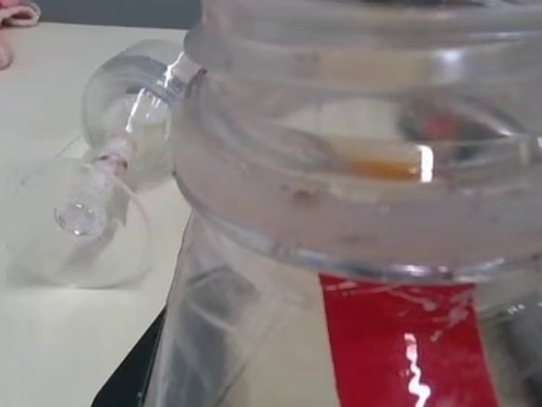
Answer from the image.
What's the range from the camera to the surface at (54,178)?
I'd estimate 0.284 m.
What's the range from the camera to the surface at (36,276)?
I'd estimate 0.301 m.
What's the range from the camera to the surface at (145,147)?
I'd estimate 0.355 m.
